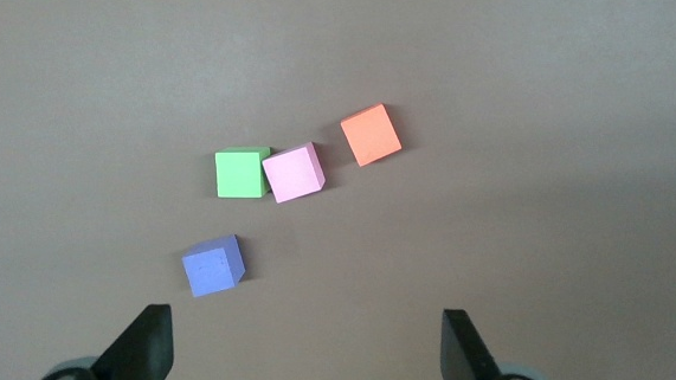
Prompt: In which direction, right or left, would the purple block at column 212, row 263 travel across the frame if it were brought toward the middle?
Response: Right

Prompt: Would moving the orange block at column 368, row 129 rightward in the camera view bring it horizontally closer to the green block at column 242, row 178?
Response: No

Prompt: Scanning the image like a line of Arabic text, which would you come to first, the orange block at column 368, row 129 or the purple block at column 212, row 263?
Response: The orange block

